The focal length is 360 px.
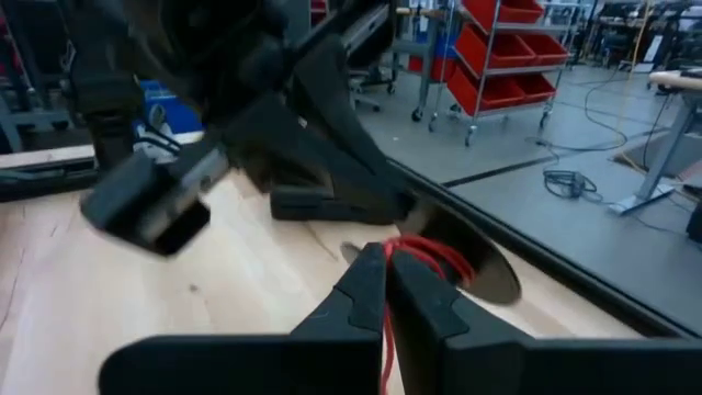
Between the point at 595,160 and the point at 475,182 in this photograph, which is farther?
the point at 595,160

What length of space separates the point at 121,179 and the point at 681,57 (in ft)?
19.470

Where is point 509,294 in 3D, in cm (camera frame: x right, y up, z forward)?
(6.1, -3.7, 13.7)

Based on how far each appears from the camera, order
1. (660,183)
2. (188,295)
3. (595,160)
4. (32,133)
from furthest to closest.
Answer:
(595,160) → (660,183) → (32,133) → (188,295)

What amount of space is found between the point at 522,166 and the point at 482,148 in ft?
1.224

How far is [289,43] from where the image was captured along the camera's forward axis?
0.171m

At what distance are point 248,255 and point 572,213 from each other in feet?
6.926

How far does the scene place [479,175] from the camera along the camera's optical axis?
2.389 m

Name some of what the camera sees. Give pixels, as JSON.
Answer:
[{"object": "red cord", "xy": [388, 251]}]

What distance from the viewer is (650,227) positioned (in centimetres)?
190.7

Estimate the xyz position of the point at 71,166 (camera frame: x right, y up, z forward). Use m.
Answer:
(-0.395, 0.046, 0.494)

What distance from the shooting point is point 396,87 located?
3.936m

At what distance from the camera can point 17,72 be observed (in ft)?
7.809

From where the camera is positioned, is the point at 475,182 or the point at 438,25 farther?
the point at 438,25

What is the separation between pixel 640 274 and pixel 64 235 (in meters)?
1.991

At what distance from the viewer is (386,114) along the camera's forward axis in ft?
11.565

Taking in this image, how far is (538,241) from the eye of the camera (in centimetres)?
39.1

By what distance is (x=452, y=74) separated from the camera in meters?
2.992
